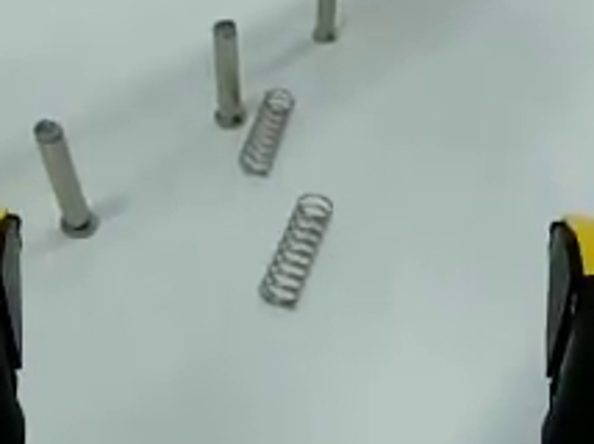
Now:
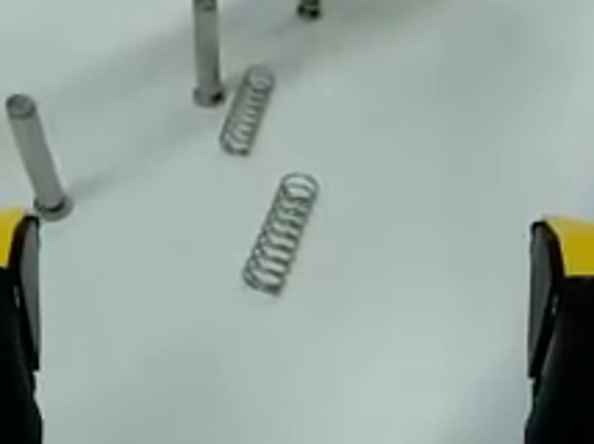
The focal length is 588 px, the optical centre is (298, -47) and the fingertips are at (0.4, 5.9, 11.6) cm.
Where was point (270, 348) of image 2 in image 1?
[287, 360]
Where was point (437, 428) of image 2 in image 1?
[455, 435]
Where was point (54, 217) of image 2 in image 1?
[80, 235]
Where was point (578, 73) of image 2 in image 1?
[593, 87]
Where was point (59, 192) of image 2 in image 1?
[85, 211]
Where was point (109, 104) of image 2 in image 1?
[131, 126]
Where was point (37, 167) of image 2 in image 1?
[64, 188]
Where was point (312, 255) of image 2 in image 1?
[327, 272]
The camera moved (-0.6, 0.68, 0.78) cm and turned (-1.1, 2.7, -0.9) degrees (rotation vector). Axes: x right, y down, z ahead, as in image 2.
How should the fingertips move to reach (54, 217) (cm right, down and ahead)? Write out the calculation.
Same point in image 1: (80, 235)
Lens distortion: too large to triangulate
Depth by eye ≈ 20.8 cm
Right of the camera ≈ -10.0 cm
Down from the camera ≈ 10.8 cm
From the fingertips = (right, down, depth) − fingertips = (-10.0, 10.8, 20.8) − (0.4, 5.9, 11.6) = (-10.4, 4.9, 9.2) cm
Between the fingers? no
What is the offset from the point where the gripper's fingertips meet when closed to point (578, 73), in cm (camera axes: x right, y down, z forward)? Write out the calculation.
Same point in image 1: (593, 87)
Lens distortion: too large to triangulate
Depth by eye ≈ 31.0 cm
Right of the camera ≈ 16.3 cm
Down from the camera ≈ 7.0 cm
From the fingertips = (right, down, depth) − fingertips = (16.3, 7.0, 31.0) − (0.4, 5.9, 11.6) = (15.9, 1.1, 19.4) cm
Between the fingers? no
